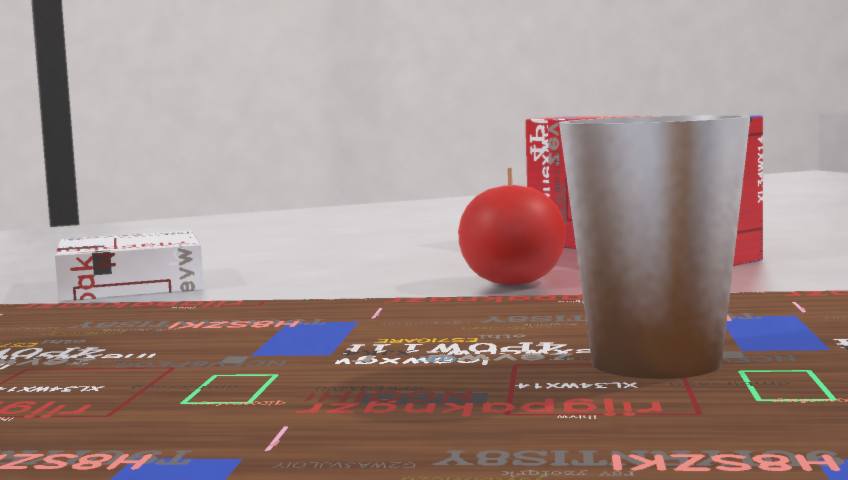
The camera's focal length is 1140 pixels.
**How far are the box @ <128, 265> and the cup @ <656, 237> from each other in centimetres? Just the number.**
35.0

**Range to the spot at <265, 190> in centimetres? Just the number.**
288.3

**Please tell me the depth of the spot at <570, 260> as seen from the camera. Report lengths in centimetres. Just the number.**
72.6

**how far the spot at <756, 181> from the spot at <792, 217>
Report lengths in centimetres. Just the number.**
23.5

